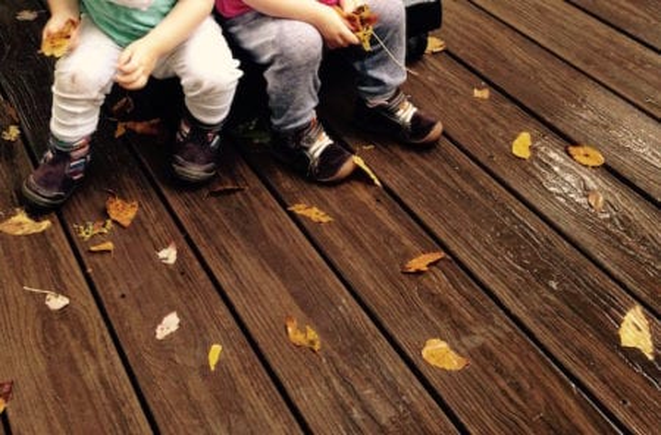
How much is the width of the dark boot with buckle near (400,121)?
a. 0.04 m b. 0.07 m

b. 0.07 m

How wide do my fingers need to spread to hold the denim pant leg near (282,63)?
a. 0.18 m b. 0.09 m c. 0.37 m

b. 0.09 m

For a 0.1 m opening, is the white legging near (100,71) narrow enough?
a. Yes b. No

b. No

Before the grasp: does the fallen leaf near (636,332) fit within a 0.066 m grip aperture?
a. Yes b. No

a. Yes

